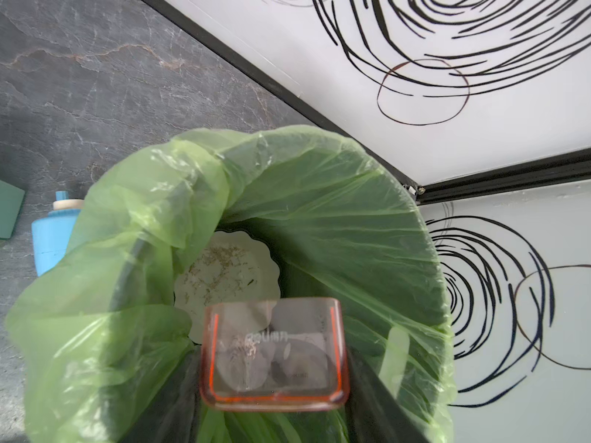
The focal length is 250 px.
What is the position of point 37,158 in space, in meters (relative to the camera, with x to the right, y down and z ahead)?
(-0.293, -0.067, 0.253)

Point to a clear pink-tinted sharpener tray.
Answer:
[274, 352]

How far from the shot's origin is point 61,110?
26.7 centimetres

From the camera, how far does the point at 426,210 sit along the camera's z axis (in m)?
0.590

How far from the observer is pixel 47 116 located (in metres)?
0.260

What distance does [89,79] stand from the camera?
283mm

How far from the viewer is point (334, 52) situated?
1.177 ft

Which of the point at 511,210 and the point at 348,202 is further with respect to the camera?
the point at 511,210

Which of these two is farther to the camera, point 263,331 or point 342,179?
point 342,179

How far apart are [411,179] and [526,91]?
0.248 metres

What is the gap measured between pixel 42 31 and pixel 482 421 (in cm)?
73.3

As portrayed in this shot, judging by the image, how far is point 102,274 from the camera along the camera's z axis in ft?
0.290

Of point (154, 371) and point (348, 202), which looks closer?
point (154, 371)

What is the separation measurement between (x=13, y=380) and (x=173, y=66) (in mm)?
392

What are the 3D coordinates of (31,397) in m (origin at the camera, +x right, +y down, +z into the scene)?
(-0.099, 0.062, 0.084)

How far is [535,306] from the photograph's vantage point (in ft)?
1.240

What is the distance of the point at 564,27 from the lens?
270 millimetres

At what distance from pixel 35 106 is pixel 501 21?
51.7 cm
